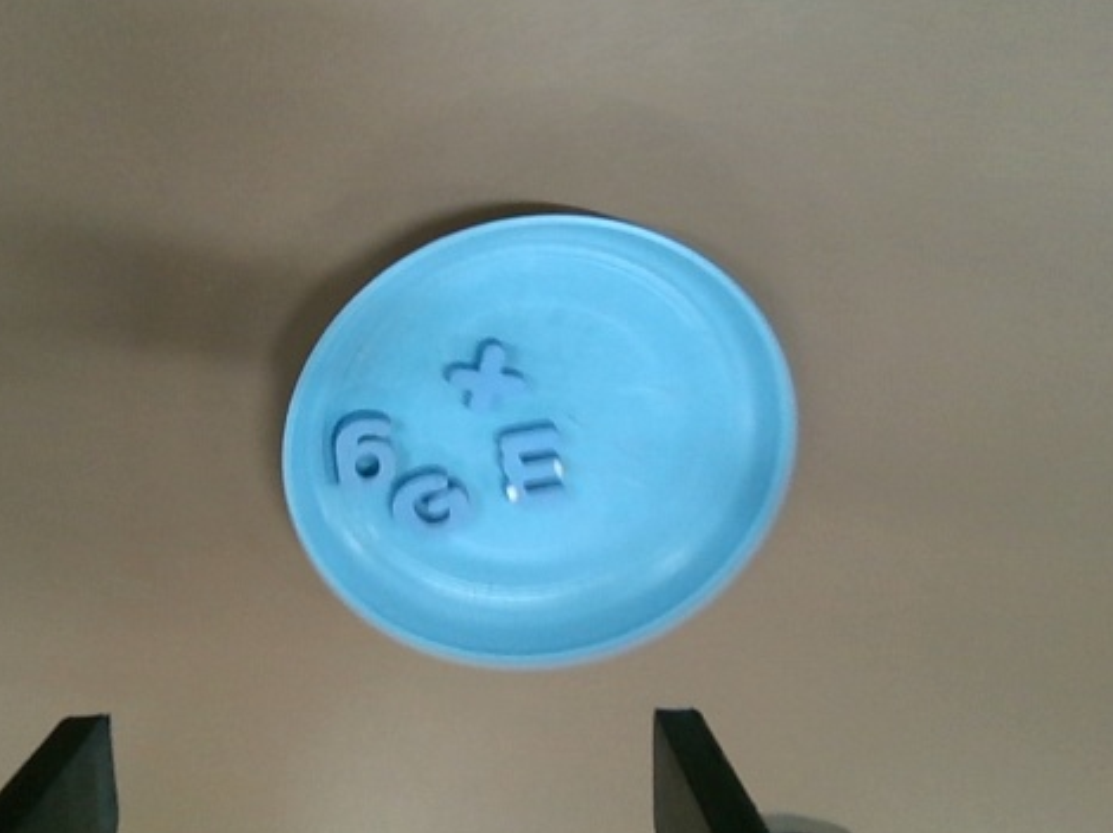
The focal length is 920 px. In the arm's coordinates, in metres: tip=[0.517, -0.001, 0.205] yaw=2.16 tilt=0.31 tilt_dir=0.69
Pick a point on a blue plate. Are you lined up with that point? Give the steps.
Blue plate: pixel (541, 450)
Spot straight below the gripper: (389, 336)
Error right in the picture ~ 0.059 m
Error up in the picture ~ -0.052 m
Picture right, in the arm's axes = (cos(yaw), sin(yaw)) = (cos(2.16), sin(2.16)) = (-0.556, 0.831)
Picture up, in the arm's axes = (-sin(yaw), cos(yaw)) = (-0.831, -0.556)
Move = error right * picture right + error up * picture up = 0.059 * (-0.556, 0.831) + (-0.052) * (-0.831, -0.556) = (0.010, 0.078) m
Goal = tip + move = (0.517, -0.001) + (0.010, 0.078) = (0.527, 0.077) m
Distance to move = sqrt(0.010**2 + 0.078**2) = 0.079 m
Lined up (within 0.02 m)? 0.079 >= 0.02, so no
